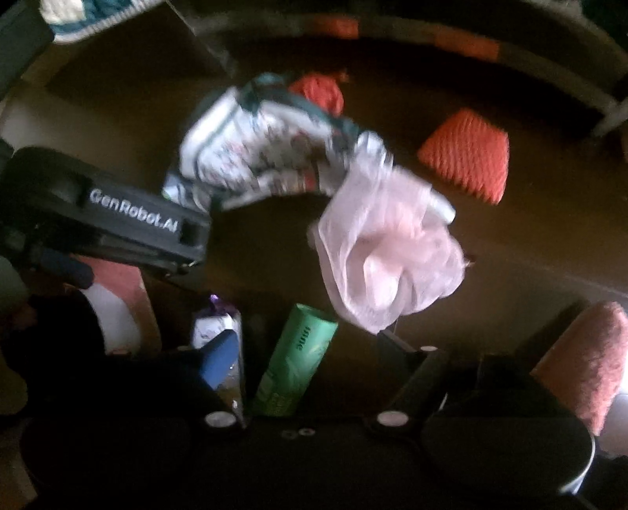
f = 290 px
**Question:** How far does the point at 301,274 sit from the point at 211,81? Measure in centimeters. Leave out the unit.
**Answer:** 30.4

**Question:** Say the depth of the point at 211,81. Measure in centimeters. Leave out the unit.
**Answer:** 34.5

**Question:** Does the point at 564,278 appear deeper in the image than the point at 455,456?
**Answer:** Yep

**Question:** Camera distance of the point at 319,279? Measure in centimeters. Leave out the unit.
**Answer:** 31.0

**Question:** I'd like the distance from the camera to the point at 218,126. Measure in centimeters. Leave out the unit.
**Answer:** 27.5

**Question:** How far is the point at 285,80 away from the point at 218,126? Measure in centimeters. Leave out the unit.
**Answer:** 11.2

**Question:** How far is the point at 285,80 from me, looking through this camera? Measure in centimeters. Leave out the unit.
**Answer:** 31.2

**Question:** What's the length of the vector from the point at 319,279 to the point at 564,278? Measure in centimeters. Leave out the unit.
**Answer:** 29.1

